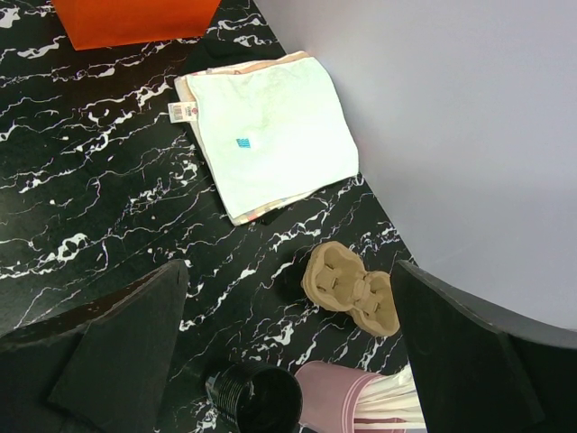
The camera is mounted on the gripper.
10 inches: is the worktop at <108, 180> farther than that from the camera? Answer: Yes
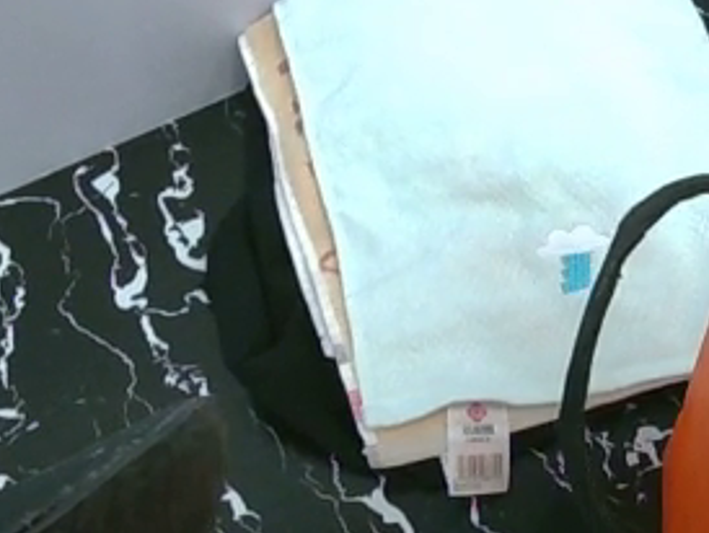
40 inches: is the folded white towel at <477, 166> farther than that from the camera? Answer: No
